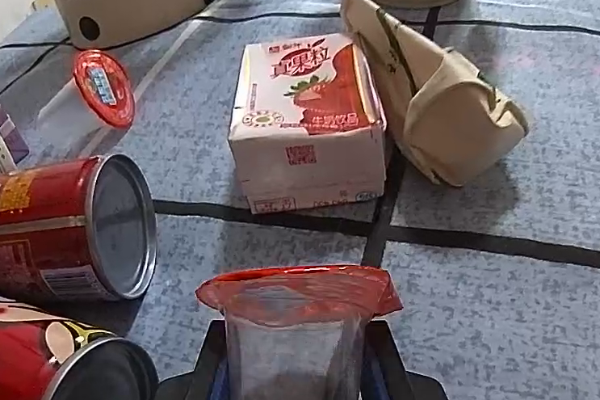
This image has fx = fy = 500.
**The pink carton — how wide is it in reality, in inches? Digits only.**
2.1

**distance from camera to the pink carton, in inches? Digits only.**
6.6

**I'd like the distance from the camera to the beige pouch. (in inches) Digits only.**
6.1

